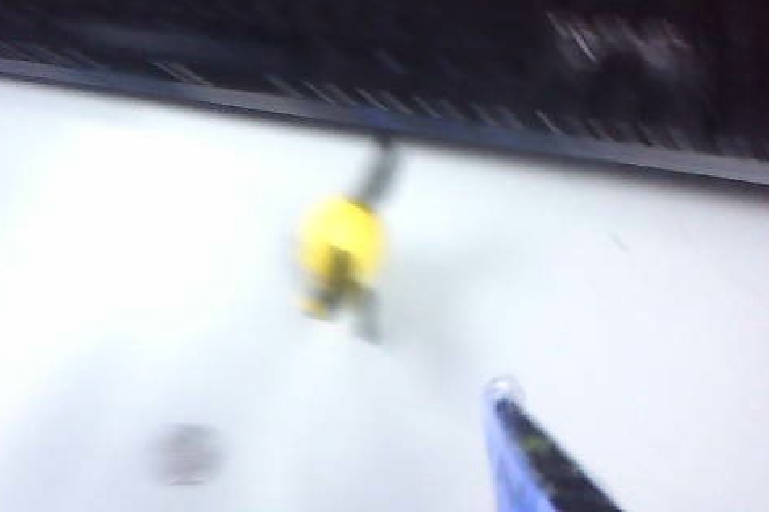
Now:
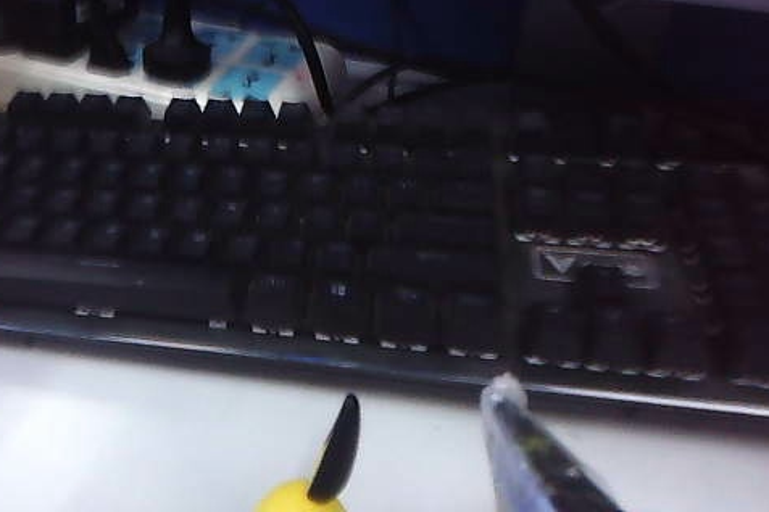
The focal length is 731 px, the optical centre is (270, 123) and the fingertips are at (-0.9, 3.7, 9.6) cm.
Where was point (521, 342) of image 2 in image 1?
[544, 113]
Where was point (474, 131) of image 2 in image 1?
out of view
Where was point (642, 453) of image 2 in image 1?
[633, 203]
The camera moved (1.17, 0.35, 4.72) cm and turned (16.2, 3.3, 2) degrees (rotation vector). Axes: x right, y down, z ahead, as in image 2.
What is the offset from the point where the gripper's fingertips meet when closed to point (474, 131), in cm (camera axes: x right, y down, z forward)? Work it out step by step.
Match in image 1: out of view, so can't triangulate
Depth ≈ 32.2 cm
Right of the camera = (x - centre x) · depth / focal length = (474 - 270) · 32.2 / 731 = 9.0 cm
Down from the camera = (y - centre y) · depth / focal length = (131 - 123) · 32.2 / 731 = 0.4 cm
Offset = (right, down, depth) - fingertips = (9.0, 0.4, 32.2) - (-0.9, 3.7, 9.6) = (9.9, -3.3, 22.6) cm
Would closing now pinch that exact spot? no
